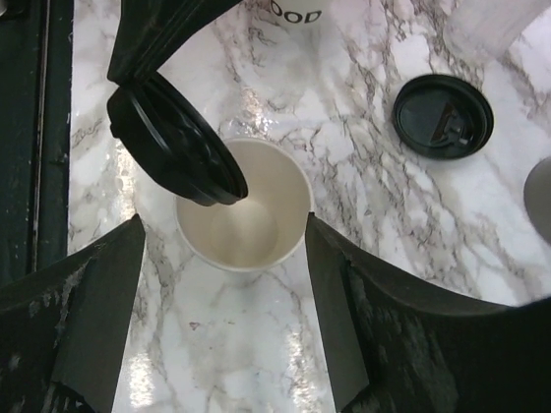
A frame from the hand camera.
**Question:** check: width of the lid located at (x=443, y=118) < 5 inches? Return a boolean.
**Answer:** True

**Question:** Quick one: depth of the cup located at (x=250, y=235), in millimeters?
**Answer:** The cup located at (x=250, y=235) sits about 350 millimeters away.

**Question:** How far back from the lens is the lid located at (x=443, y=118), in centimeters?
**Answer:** Maybe 37.8 centimeters.

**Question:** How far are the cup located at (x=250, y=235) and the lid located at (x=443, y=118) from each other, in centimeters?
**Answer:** That's roughly 22.3 centimeters.

